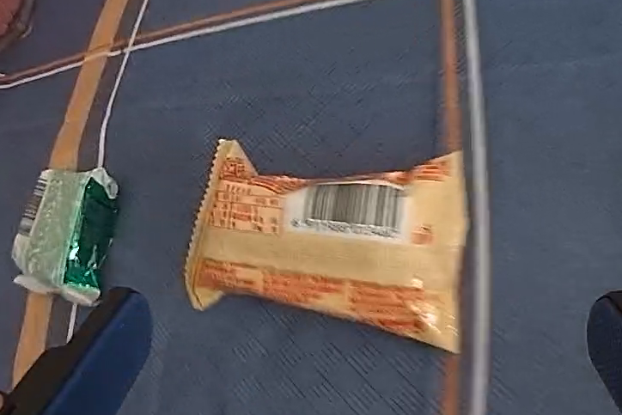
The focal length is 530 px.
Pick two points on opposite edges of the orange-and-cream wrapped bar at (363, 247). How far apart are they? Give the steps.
Real size ≈ 9.5 cm
Endpoints: (192, 239), (462, 252)
Size in pixels = √((462 - 192)² + (252 - 239)²) = 270 px
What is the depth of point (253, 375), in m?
0.187
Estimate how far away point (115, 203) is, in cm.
24.1
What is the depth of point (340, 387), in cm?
17.5
